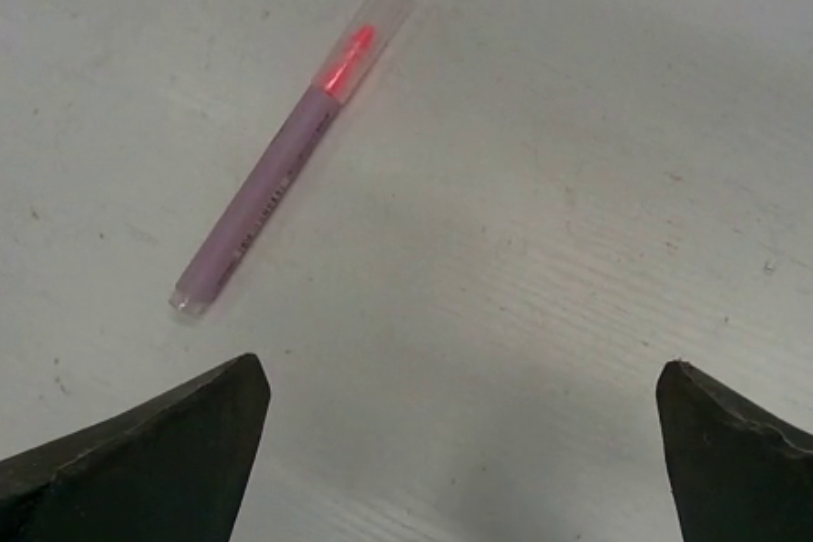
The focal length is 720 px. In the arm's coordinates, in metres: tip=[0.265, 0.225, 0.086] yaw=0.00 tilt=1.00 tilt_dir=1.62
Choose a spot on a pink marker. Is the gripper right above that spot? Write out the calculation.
Pink marker: pixel (386, 6)
Where the gripper would land: (485, 379)
Offset right in the image ≈ -0.033 m
Offset up in the image ≈ 0.120 m
Image right, in the arm's axes = (cos(yaw), sin(yaw)) = (cos(0.00), sin(0.00)) = (1.000, 0.000)
Image up, in the arm's axes = (-sin(yaw), cos(yaw)) = (0.000, 1.000)
Move = offset right * image right + offset up * image up = -0.033 * (1.000, 0.000) + 0.120 * (0.000, 1.000) = (-0.033, 0.120) m
Goal = tip + move = (0.265, 0.225) + (-0.033, 0.120) = (0.232, 0.345) m
Length of the move = sqrt((-0.033)^2 + 0.120^2) = 0.124 m
Lined up (within 0.02 m)? 0.124 >= 0.02, so no
